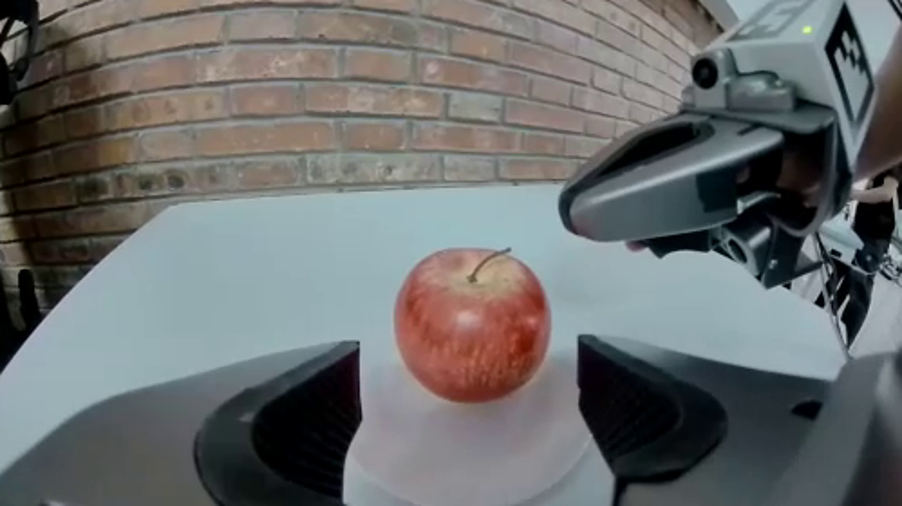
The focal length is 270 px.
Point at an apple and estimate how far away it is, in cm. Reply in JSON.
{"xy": [472, 317], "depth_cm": 10.5}
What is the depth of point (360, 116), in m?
0.420
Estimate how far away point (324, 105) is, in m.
0.388
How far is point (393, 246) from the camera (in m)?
0.306
